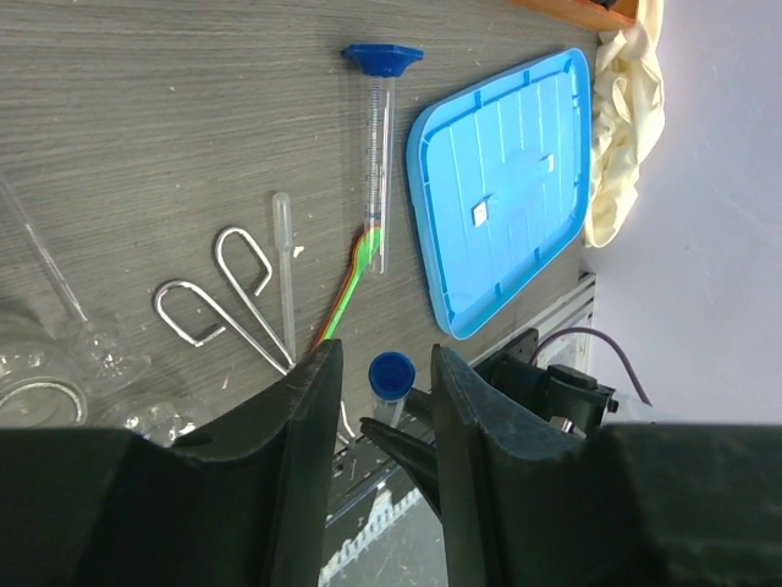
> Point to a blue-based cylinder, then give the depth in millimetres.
(380, 147), 389 mm
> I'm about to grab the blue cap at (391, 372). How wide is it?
Around 13 mm, I'd say.
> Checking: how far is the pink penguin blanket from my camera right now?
I can't see the pink penguin blanket here.
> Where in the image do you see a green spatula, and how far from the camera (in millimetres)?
(347, 287), 387 mm
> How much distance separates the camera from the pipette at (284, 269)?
Around 340 mm.
